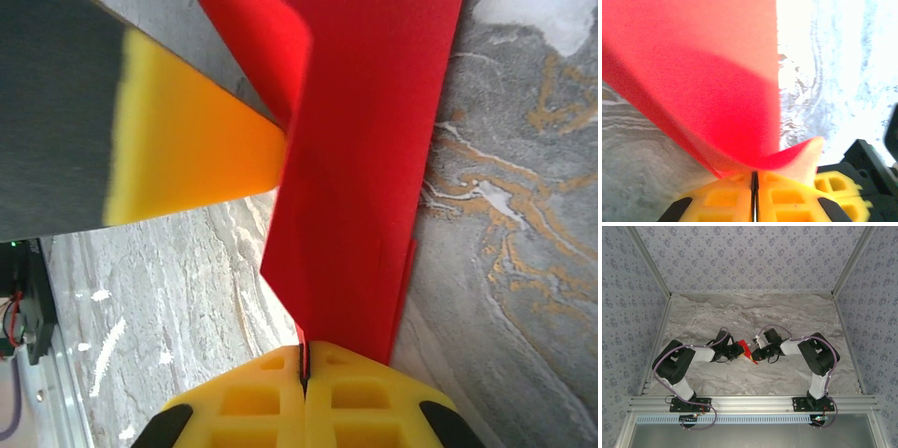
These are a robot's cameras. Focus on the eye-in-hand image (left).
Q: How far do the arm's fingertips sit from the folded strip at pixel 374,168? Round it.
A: 0.05 metres
